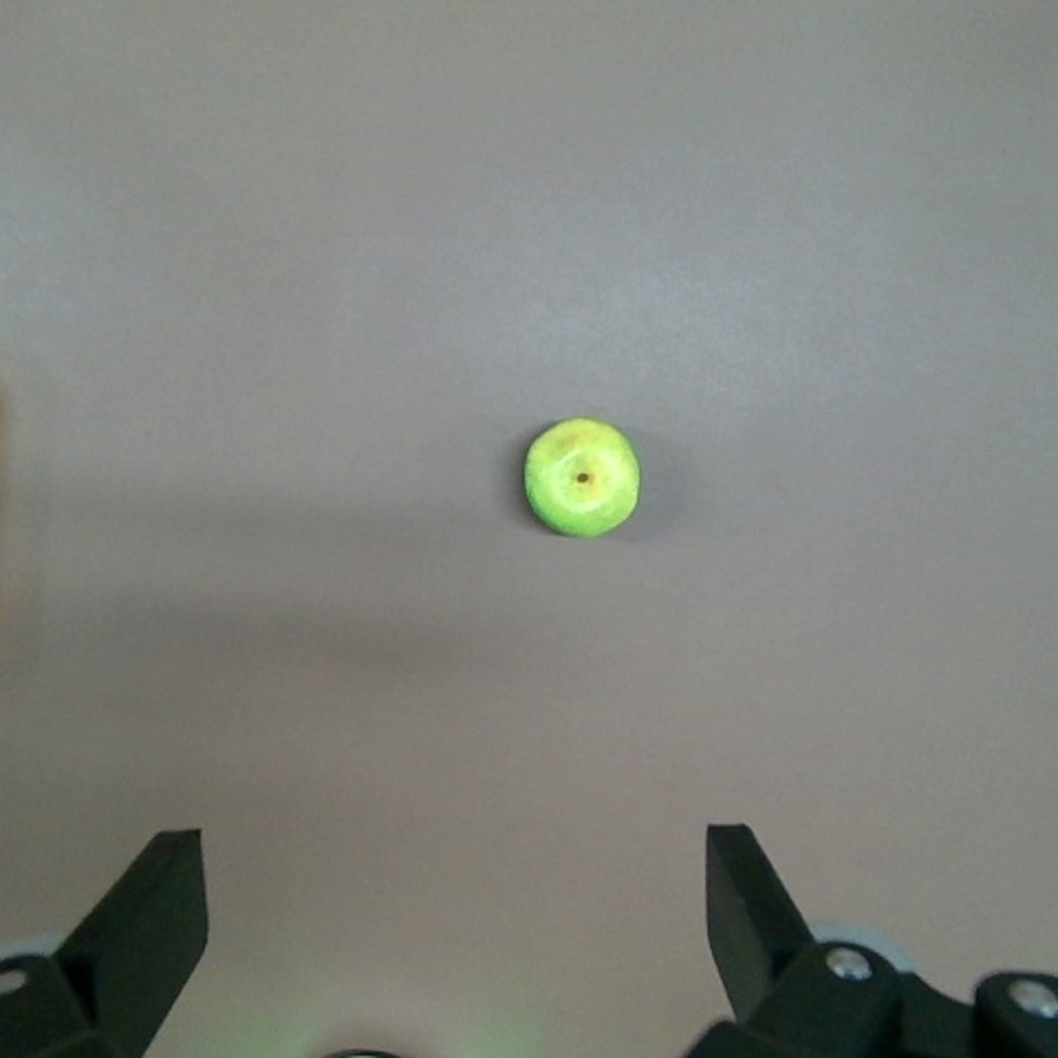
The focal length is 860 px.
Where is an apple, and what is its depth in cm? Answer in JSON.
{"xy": [583, 468], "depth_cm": 55.5}
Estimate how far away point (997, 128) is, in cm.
58.0
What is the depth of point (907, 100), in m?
0.578
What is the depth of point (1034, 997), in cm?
9.4
